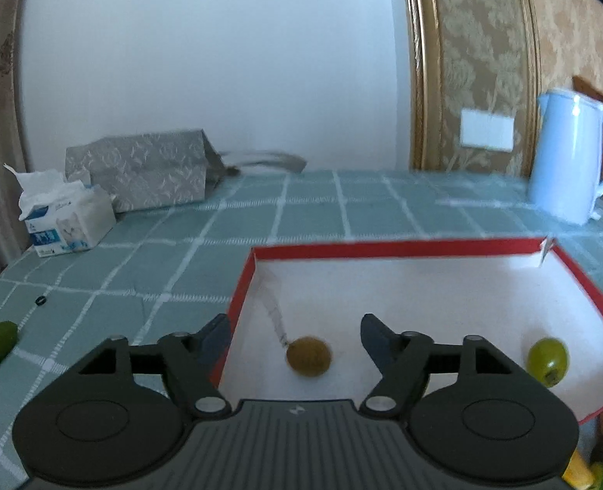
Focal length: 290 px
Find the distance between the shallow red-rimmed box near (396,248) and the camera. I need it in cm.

roughly 24.8 cm

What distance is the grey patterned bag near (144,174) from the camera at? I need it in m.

roughly 0.418 m

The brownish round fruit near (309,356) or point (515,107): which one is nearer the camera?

the brownish round fruit near (309,356)

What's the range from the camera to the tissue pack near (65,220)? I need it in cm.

roughly 30.3 cm

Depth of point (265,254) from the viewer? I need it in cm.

roughly 25.0 cm

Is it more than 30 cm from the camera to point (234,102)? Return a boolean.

true

